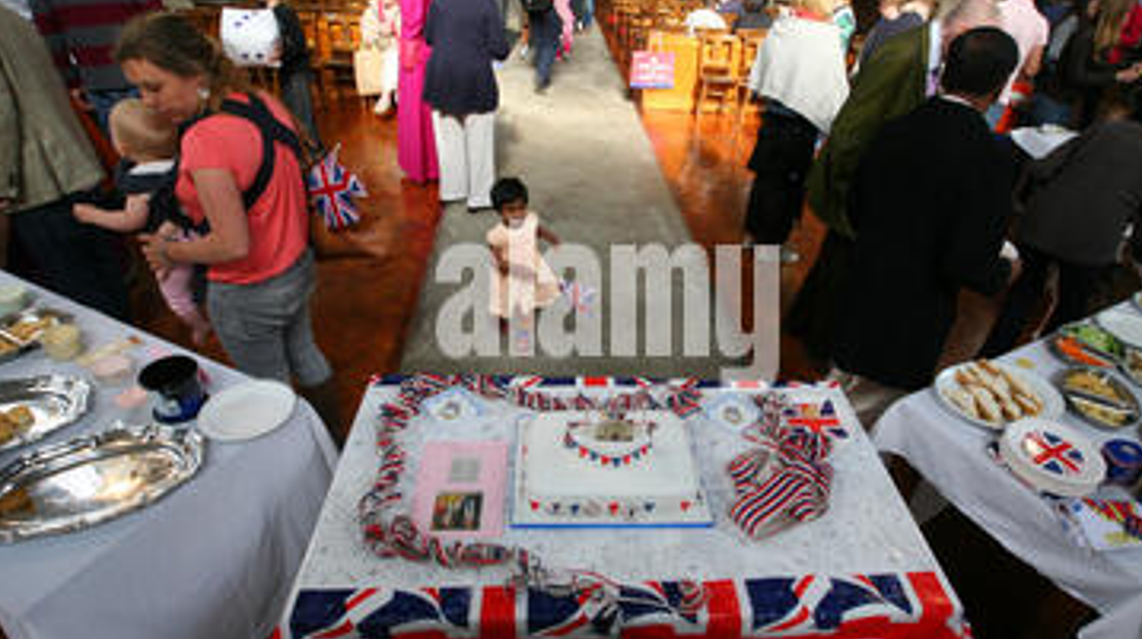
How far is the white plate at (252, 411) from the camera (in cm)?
181.5
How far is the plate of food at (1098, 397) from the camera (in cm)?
208.4
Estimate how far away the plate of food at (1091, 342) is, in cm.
236.0
